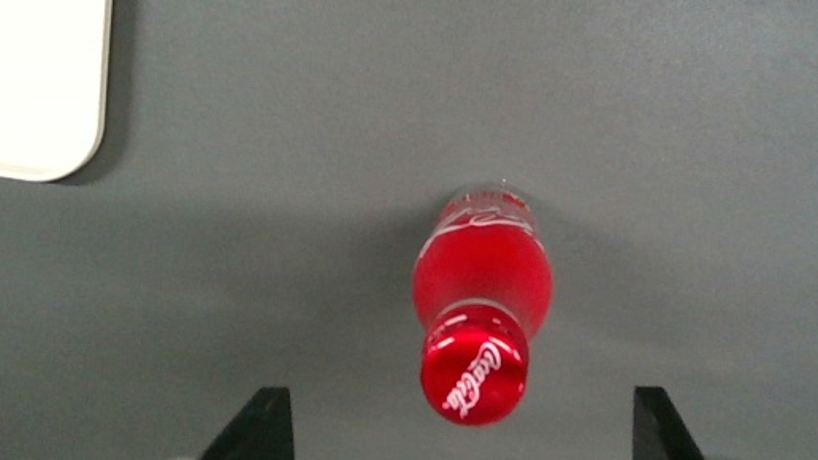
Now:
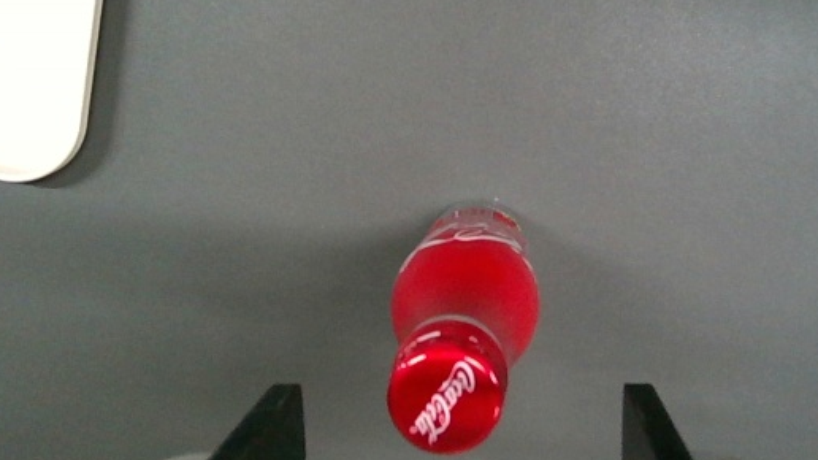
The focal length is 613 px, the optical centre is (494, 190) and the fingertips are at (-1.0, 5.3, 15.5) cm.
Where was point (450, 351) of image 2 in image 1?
[476, 333]
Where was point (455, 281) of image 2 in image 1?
[476, 266]
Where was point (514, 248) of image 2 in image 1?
[526, 230]
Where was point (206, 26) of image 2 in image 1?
[214, 21]
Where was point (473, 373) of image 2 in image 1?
[498, 352]
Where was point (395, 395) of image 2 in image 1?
[428, 374]
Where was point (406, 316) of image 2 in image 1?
[430, 300]
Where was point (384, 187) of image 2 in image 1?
[395, 173]
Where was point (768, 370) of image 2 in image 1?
[769, 334]
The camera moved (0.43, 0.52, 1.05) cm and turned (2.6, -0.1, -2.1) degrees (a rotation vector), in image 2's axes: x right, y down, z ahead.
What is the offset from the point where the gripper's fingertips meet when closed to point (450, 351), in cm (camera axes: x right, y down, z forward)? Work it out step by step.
In image 1: (476, 333)
Lens distortion: small
Without the rotation = (476, 333) rotated by (-2.6, 0.1, 2.1) degrees = (471, 362)
Parallax in x = 471 - 450 = 21 px
Pixels from centre = 471 - 494 = -23 px
Depth = (focal length * move right - pixels from centre * move ahead) / parallax = (613 * 0.43 - (-23) * 1.05) / 21 = (263.59 - (-24.15)) / 21 = 287.74 / 21 = 13.7 cm
Right of the camera = (x - centre x) * depth / focal length = (450 - 494) * 13.7 / 613 = -1.0 cm
Down from the camera = (y - centre y) * depth / focal length = (351 - 190) * 13.7 / 613 = 3.6 cm
From the fingertips = (right, down, depth) - fingertips = (-1.0, 3.6, 13.7) - (-1.0, 5.3, 15.5) = (0.0, -1.7, -1.8) cm
Is that point where the fingertips would close? no
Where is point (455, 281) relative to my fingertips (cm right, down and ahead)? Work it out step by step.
In image 1: (476, 266)
Lens distortion: small, but the point shifts too little to triangulate reliably
Depth: about 18.4 cm
Right of the camera = (x - centre x) * depth / focal length = (455 - 494) * 18.4 / 613 = -1.2 cm
Down from the camera = (y - centre y) * depth / focal length = (281 - 190) * 18.4 / 613 = 2.7 cm
From the fingertips = (right, down, depth) - fingertips = (-1.2, 2.7, 18.4) - (-1.0, 5.3, 15.5) = (-0.2, -2.6, 2.9) cm
Is that point where the fingertips would close? no
